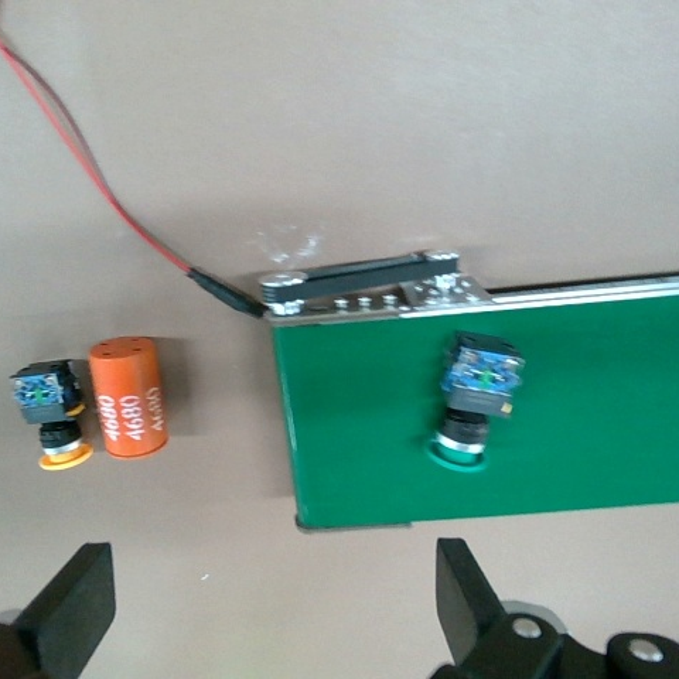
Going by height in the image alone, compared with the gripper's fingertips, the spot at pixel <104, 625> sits lower.
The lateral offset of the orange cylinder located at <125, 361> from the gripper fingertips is 11.7 centimetres left.
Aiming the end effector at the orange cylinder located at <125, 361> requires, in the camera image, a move up.
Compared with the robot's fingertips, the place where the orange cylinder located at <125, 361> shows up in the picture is higher.
